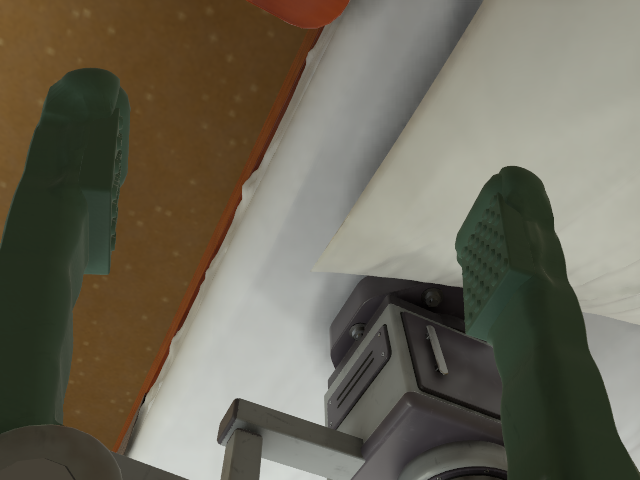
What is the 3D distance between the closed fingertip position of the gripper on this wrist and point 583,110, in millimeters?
333

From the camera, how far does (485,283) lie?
0.12 metres

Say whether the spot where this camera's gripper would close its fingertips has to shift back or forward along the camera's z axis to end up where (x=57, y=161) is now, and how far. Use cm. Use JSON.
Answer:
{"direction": "back", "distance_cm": 3.8}

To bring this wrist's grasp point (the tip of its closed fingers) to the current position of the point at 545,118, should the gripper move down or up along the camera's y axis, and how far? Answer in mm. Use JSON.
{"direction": "up", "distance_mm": 75}

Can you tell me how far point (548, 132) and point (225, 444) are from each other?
37.5cm

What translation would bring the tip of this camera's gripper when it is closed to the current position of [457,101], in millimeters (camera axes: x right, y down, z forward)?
(115, -96, 300)

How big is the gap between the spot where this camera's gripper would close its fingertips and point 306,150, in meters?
0.44

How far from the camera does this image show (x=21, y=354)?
0.216 ft

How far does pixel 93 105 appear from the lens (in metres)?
0.11

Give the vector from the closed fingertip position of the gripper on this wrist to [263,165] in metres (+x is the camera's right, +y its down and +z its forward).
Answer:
(-0.068, -0.077, 0.534)

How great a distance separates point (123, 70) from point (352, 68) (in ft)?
2.01

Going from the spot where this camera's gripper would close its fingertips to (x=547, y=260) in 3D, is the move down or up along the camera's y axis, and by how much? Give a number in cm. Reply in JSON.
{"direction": "down", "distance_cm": 2.2}

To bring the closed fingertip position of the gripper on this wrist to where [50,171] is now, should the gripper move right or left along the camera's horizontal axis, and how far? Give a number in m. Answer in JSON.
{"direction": "left", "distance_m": 0.046}

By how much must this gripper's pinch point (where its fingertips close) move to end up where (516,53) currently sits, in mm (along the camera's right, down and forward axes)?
(151, -124, 267)

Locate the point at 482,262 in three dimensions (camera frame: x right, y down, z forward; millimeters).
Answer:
(38, 5, 124)

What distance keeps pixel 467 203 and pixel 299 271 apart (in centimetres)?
24.8

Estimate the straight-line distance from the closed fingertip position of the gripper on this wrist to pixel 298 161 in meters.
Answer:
0.44

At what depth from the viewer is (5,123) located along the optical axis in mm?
1016

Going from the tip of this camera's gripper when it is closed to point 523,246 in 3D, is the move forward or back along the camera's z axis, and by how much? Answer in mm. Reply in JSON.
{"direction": "back", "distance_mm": 21}

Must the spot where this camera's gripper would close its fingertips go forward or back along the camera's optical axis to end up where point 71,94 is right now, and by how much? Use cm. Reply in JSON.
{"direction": "back", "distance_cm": 2.7}
